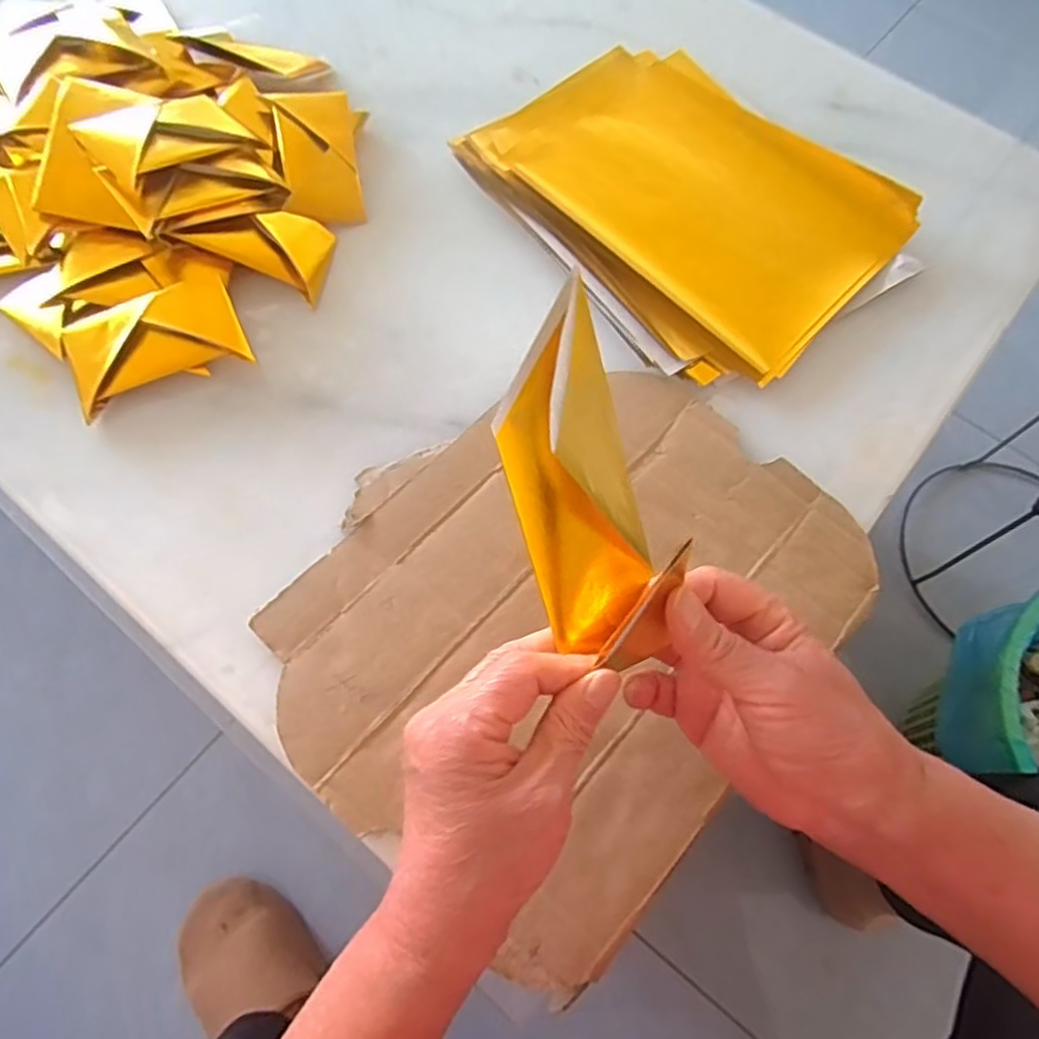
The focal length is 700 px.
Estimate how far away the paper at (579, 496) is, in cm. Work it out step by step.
Endpoints: (555, 299), (660, 649)
Actual size ≈ 15.3 cm
Size in the image = √((660 - 555)² + (649 - 299)²) = 365 px
Distance = focal length · actual size / size in the image = 700 · 15.3 / 365 = 29.3 cm
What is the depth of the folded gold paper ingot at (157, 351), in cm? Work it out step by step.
Endpoints: (71, 373), (235, 313)
Actual size ≈ 10.9 cm
Size in the image = √((235 - 71)² + (373 - 313)²) = 175 px
Distance = focal length · actual size / size in the image = 700 · 10.9 / 175 = 43.6 cm
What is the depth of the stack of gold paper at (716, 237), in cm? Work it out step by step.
Endpoints: (574, 74), (833, 318)
Actual size ≈ 25.4 cm
Size in the image = √((833 - 574)² + (318 - 74)²) = 356 px
Distance = focal length · actual size / size in the image = 700 · 25.4 / 356 = 49.9 cm
